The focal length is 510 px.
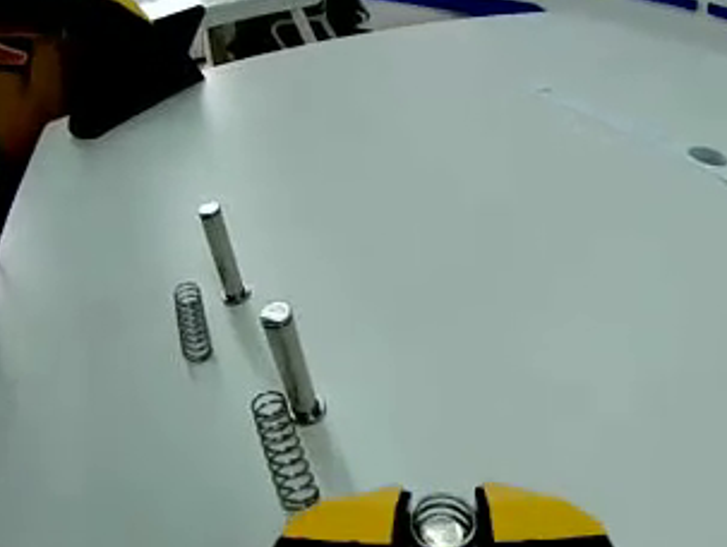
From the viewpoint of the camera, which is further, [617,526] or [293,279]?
[293,279]

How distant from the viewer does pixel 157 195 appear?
406mm

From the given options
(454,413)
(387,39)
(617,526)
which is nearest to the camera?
(617,526)

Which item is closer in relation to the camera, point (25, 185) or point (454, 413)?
point (454, 413)

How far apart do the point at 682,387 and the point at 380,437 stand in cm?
13.5

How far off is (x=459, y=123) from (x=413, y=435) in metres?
0.340

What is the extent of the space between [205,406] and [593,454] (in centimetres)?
16.7

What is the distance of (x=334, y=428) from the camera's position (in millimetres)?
203

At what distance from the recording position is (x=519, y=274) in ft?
0.880

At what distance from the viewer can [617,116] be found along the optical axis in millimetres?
451

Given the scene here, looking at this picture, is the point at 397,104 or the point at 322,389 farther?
the point at 397,104

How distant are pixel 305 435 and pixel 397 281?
0.348 feet

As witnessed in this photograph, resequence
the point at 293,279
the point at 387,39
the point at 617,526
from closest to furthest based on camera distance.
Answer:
the point at 617,526
the point at 293,279
the point at 387,39

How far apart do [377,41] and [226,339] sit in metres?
0.691

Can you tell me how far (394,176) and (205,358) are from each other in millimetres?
205

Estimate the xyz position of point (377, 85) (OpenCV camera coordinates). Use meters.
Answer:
(0.013, -0.226, 0.583)

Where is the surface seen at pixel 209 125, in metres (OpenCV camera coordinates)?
(-0.176, -0.161, 0.534)

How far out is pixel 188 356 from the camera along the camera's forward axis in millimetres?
244

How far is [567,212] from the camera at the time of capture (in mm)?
315

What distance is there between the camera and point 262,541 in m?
0.165

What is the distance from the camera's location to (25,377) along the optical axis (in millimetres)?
243

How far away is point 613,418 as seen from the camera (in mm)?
185

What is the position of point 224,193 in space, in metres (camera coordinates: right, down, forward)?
(-0.112, -0.062, 0.389)
